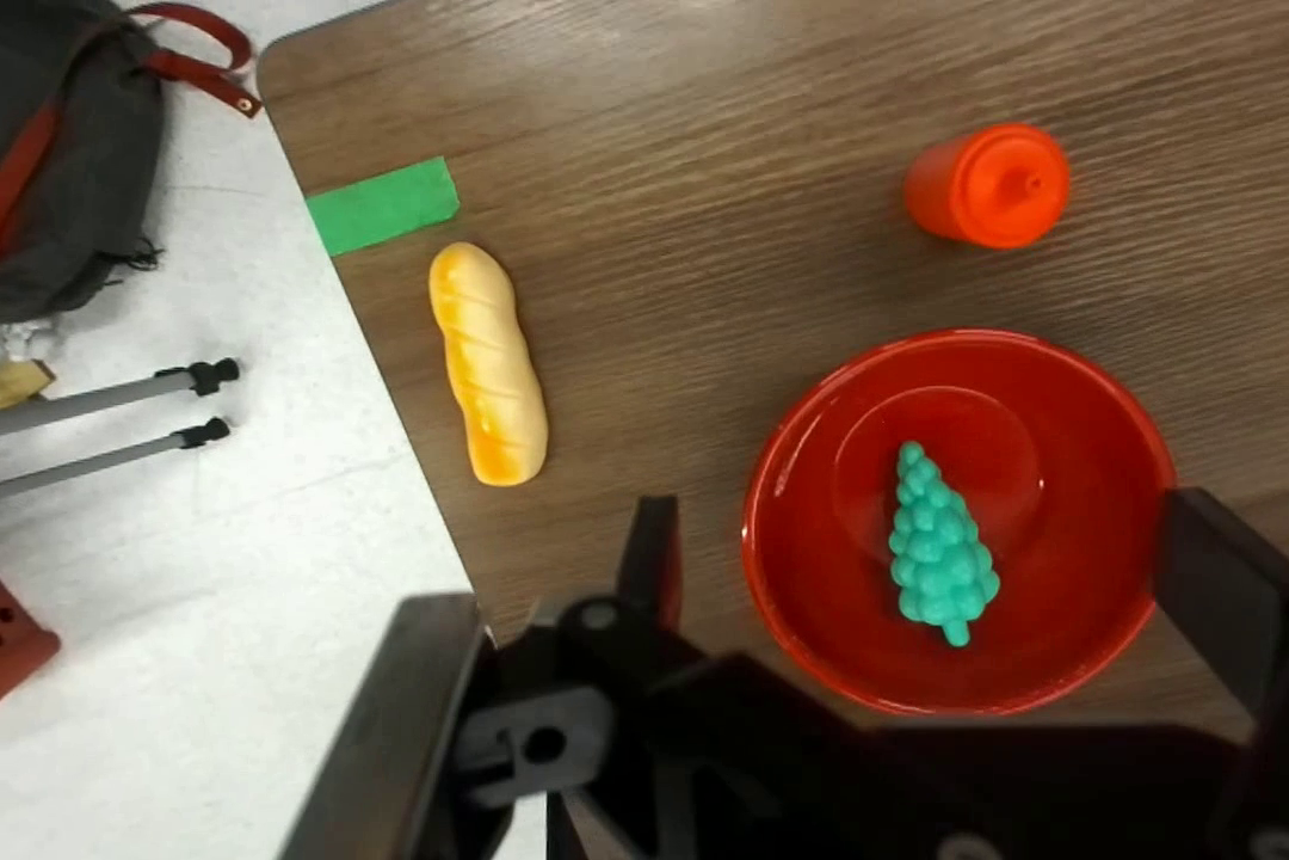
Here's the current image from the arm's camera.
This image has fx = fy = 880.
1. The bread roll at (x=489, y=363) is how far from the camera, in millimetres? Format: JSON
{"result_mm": 349}
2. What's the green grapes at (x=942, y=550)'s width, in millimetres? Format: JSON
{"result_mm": 37}
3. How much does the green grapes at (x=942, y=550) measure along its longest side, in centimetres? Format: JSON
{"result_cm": 9.4}
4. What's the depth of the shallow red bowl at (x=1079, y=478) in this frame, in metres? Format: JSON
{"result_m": 0.365}
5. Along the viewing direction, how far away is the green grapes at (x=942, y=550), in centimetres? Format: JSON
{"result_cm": 36.2}
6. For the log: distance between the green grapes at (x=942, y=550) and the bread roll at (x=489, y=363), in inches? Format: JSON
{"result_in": 7.8}
